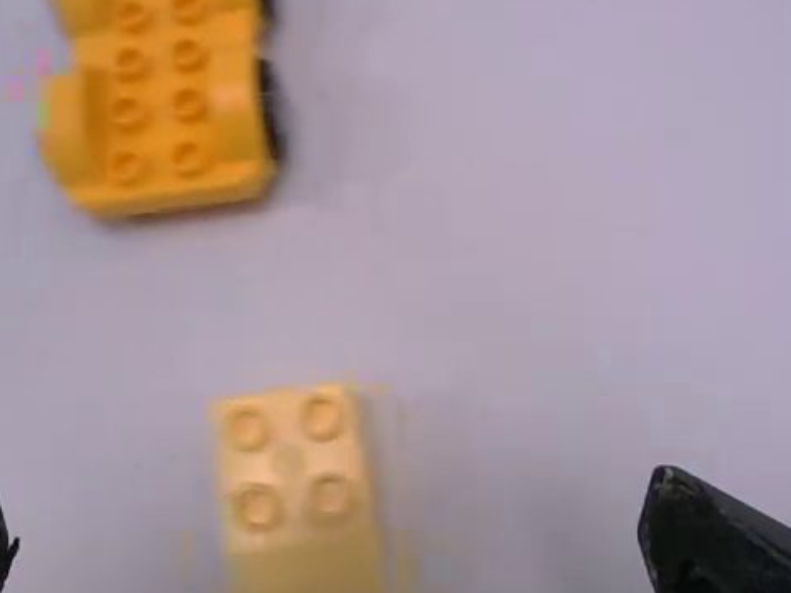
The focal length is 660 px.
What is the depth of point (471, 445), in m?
0.15
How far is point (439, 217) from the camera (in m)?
0.17
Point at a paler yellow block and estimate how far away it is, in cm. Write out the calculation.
Position in the image: (301, 530)
Edges: (220, 515), (372, 491)
Span in pixels = sqrt((372 - 220)**2 + (515 - 491)**2) = 154 px
Real span ~ 3.1 cm
Depth = focal length * real span / span in pixels = 660 * 3.1 / 154 = 13.3 cm
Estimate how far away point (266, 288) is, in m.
0.17
